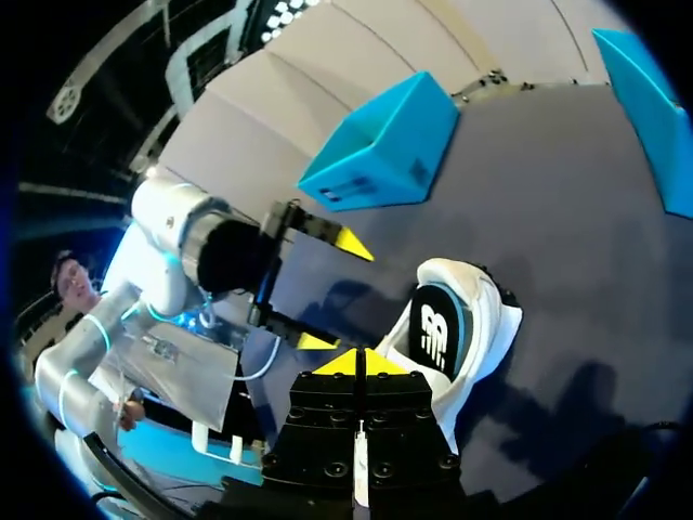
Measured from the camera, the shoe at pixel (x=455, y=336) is 15.6 centimeters away.
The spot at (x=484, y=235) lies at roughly 27.0 centimeters from the camera.
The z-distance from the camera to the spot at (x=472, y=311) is 15.1 centimeters.
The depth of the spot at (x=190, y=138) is 116.2 centimeters.
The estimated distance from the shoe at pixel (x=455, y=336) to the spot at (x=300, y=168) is 179.7 centimeters.
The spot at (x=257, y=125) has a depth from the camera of 135.8 centimeters.
